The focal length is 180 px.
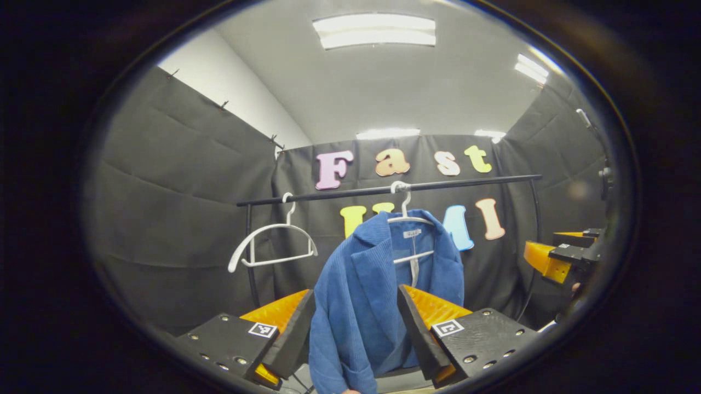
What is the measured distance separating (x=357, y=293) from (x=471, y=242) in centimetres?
76.2

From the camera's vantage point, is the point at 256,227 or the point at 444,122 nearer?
the point at 256,227

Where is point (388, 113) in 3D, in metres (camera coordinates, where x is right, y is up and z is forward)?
(0.546, 1.432, 2.224)

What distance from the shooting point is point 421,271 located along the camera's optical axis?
36.8 centimetres

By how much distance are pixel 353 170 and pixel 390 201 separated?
350mm

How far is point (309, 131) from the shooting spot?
106.69 inches

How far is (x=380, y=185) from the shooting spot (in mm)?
1079

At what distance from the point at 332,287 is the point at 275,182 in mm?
1116

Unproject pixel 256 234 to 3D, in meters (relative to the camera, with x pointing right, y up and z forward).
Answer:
(-0.180, -0.075, 0.294)

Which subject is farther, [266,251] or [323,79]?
[323,79]

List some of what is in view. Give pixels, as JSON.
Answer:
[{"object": "empty hanger", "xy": [271, 246]}, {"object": "plain white wall", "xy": [230, 82]}]

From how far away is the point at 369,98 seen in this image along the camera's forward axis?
1965 mm

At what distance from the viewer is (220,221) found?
73.3cm

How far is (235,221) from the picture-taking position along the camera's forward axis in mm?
824

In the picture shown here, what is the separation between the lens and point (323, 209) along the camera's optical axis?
3.514 ft

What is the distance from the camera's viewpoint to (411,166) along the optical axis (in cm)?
105.4

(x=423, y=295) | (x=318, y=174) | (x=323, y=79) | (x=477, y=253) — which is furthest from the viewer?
(x=323, y=79)

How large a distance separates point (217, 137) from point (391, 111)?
7.318 feet
